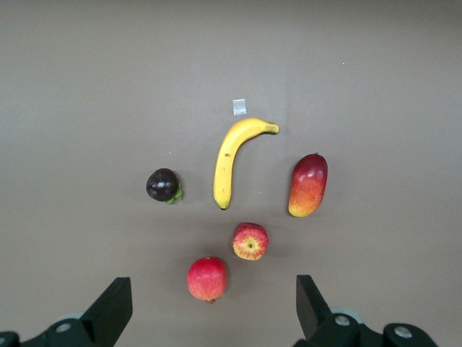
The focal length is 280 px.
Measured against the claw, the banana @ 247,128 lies right.
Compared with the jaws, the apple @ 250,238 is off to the right.
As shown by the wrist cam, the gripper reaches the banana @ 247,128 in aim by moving up.
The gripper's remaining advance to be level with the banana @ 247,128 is 36.4 cm.
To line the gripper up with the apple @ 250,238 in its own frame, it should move 4.1 cm to the right and 7.8 cm down.
